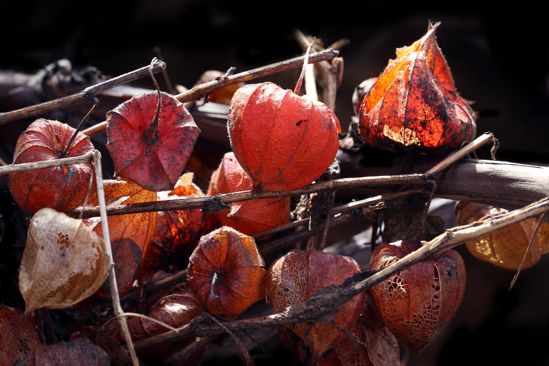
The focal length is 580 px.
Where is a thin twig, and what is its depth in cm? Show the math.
Position in the image: (285, 193)
Edge pixels: (71, 212), (489, 140)
Size in pixels = √((489 − 71)² + (212 − 140)²) = 424 px
True size ≈ 18.4 cm
Distance from the camera = focal length × true size ÷ size in pixels = 580 × 18.4 ÷ 424 = 25.2 cm
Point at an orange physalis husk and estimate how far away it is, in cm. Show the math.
Position in the image: (417, 103)
Edge pixels: (414, 147), (429, 24)
Size in pixels = √((429 − 414)² + (147 − 24)²) = 124 px
True size ≈ 5.7 cm
Distance from the camera = focal length × true size ÷ size in pixels = 580 × 5.7 ÷ 124 = 26.7 cm
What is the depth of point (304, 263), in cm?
24.2
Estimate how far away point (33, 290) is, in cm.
21.1
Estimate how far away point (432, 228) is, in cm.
28.5
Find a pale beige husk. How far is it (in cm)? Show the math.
Position in the image: (61, 261)
Edge pixels: (51, 307), (69, 217)
Size in pixels = √((69 − 51)² + (307 − 217)²) = 92 px
True size ≈ 3.3 cm
Distance from the camera = focal length × true size ÷ size in pixels = 580 × 3.3 ÷ 92 = 20.8 cm
